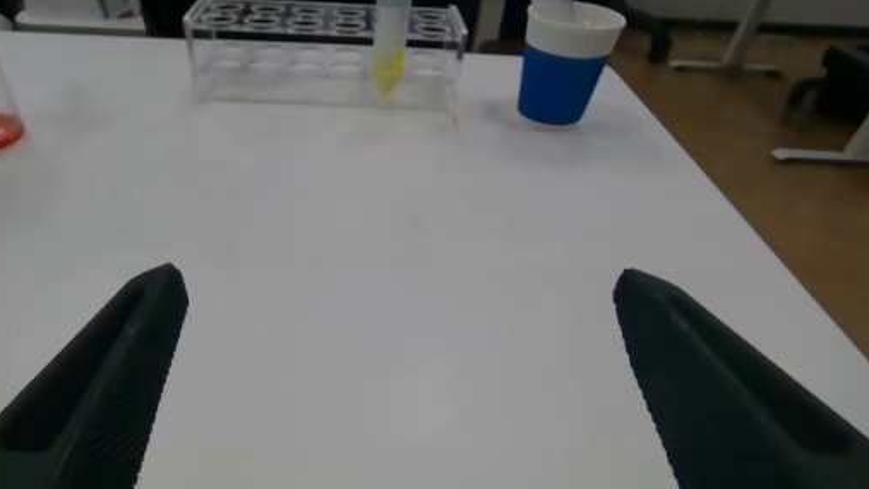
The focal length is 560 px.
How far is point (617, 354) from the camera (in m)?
0.301
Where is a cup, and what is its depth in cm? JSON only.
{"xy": [571, 43], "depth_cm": 44.0}
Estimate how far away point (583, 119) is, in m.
0.514
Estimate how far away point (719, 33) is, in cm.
316.0
